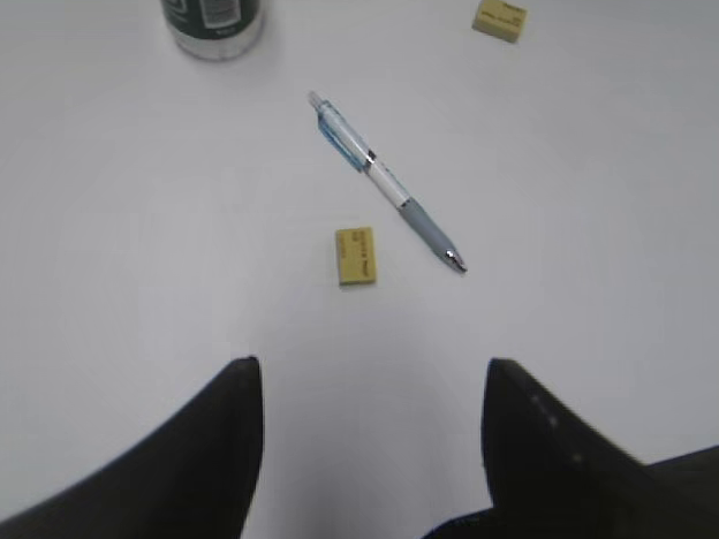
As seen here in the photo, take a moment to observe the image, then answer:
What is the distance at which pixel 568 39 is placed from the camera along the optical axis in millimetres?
393

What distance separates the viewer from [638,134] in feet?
1.250

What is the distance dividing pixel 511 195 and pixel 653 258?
0.098 metres

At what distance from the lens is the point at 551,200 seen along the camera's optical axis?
1.185 ft

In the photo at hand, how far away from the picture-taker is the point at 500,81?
0.379 meters

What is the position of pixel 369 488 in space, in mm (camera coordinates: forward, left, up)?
(308, -5, -117)

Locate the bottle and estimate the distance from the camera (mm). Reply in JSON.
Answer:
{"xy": [211, 17], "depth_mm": 317}

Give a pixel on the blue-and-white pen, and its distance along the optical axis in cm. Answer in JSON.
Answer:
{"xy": [385, 182], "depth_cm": 34.2}

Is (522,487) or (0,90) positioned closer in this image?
(522,487)

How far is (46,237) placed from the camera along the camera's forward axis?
1.041 feet

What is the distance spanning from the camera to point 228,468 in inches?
3.77

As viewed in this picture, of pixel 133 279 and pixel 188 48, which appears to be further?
pixel 188 48

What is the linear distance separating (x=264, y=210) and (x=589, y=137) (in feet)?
0.721

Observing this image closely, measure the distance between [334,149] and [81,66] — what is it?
16.3 cm

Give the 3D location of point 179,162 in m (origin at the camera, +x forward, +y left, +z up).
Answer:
(0.338, 0.108, 0.064)

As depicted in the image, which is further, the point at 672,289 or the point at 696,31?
the point at 696,31

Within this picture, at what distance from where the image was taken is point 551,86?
38.2 cm

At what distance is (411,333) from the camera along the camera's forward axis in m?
0.330

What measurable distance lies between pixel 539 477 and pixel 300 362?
0.782 feet
